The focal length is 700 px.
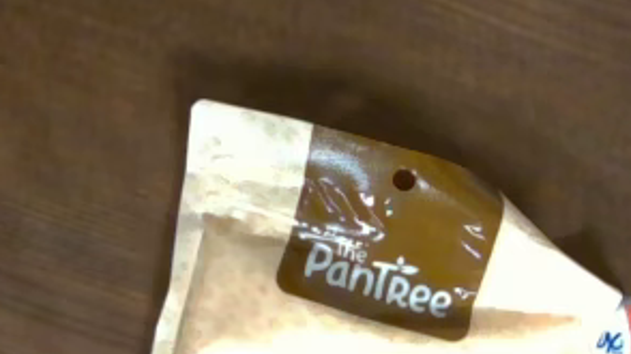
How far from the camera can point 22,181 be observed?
26.9cm

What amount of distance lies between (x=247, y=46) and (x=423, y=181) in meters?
0.089

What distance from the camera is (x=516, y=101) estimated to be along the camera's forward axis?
10.88 inches

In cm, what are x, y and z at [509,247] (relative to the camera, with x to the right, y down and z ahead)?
(6.5, 2.4, 24.0)

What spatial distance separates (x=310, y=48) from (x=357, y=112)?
0.031 meters

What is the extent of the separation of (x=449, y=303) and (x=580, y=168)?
0.259 ft

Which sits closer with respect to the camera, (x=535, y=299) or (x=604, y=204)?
(x=535, y=299)

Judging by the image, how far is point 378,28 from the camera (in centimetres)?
27.6

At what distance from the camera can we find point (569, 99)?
27.7cm

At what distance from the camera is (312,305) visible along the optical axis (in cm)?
24.9

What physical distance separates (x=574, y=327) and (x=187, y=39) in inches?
6.98

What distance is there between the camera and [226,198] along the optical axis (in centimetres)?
26.1

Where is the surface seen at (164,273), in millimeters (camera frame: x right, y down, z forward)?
(-59, 38, 270)

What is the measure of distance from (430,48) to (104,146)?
13.4cm

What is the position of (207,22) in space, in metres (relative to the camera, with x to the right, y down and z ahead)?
(-0.043, -0.061, 0.274)

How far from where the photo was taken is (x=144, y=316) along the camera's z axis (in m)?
0.269

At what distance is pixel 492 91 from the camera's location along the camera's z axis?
0.907ft

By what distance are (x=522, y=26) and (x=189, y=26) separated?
0.131m

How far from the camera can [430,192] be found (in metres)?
0.240

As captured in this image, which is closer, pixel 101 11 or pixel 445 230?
pixel 445 230

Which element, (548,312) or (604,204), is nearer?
(548,312)
